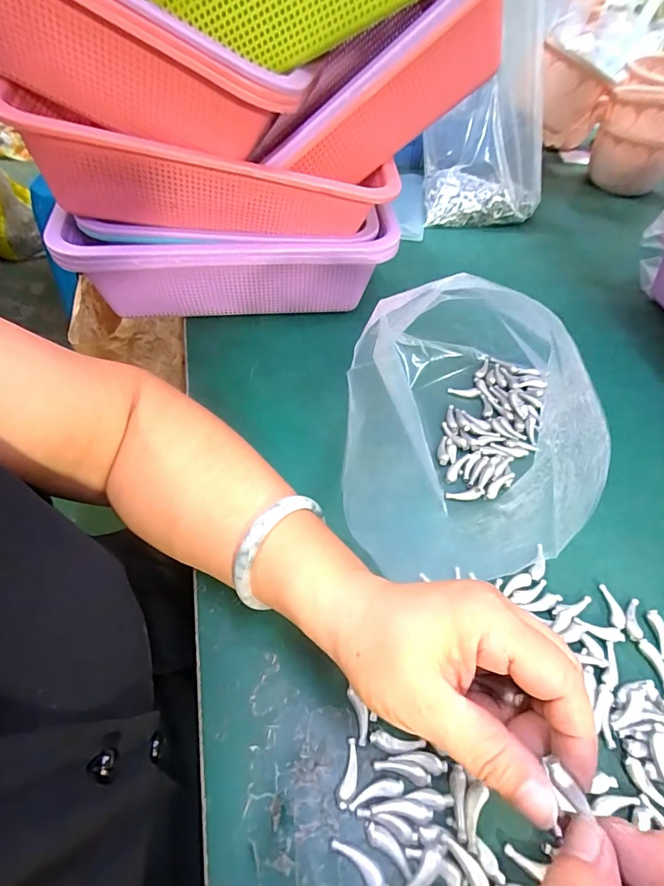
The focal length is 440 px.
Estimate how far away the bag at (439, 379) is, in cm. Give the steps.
Edges: (476, 276), (476, 579)
Physical span ≈ 22.5 cm
Span in pixels = 579 - 276 = 303 px
Depth = focal length * physical span / span in pixels = 440 * 22.5 / 303 = 32.7 cm
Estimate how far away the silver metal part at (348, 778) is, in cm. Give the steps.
Edges: (355, 739), (341, 808)
Physical span ≈ 3.7 cm
Span in pixels = sqrt((355 - 341)^2 + (808 - 739)^2) = 70 px
Depth = focal length * physical span / span in pixels = 440 * 3.7 / 70 = 23.3 cm
